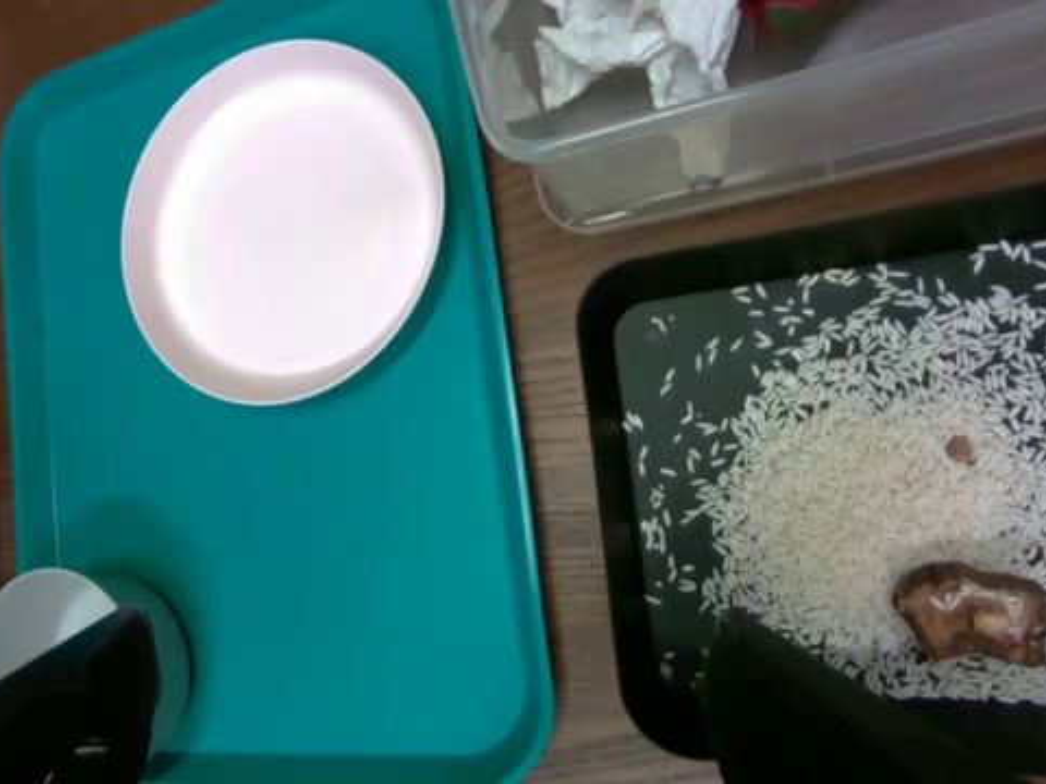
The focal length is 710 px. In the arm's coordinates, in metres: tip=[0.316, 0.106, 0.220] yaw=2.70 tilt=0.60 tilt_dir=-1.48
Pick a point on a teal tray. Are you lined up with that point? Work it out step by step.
Teal tray: at (319, 519)
Where the gripper would land if it went straight down: (600, 508)
Gap right in the picture ≈ -0.138 m
Gap up in the picture ≈ -0.011 m
Picture right, in the arm's axes = (cos(yaw), sin(yaw)) = (cos(2.70), sin(2.70)) = (-0.904, 0.427)
Picture up, in the arm's axes = (-sin(yaw), cos(yaw)) = (-0.427, -0.904)
Move = gap right · picture right + gap up · picture up = -0.138 · (-0.904, 0.427) + (-0.011) · (-0.427, -0.904) = (0.129, -0.049) m
Target = tip + move = (0.316, 0.106) + (0.129, -0.049) = (0.445, 0.057) m
Distance to move = √(0.129² + (-0.049)²) = 0.138 m
Lined up (within 0.02 m)? 0.138 ≥ 0.02, so no
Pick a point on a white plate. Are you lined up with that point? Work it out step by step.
White plate: at (286, 192)
Where the gripper would land if it went straight down: (600, 508)
Gap right in the picture ≈ -0.159 m
Gap up in the picture ≈ 0.158 m
Picture right, in the arm's axes = (cos(yaw), sin(yaw)) = (cos(2.70), sin(2.70)) = (-0.904, 0.427)
Picture up, in the arm's axes = (-sin(yaw), cos(yaw)) = (-0.427, -0.904)
Move = gap right · picture right + gap up · picture up = -0.159 · (-0.904, 0.427) + 0.158 · (-0.427, -0.904) = (0.076, -0.211) m
Target = tip + move = (0.316, 0.106) + (0.076, -0.211) = (0.392, -0.105) m
Distance to move = √(0.076² + (-0.211)²) = 0.224 m
Lined up (within 0.02 m)? 0.224 ≥ 0.02, so no
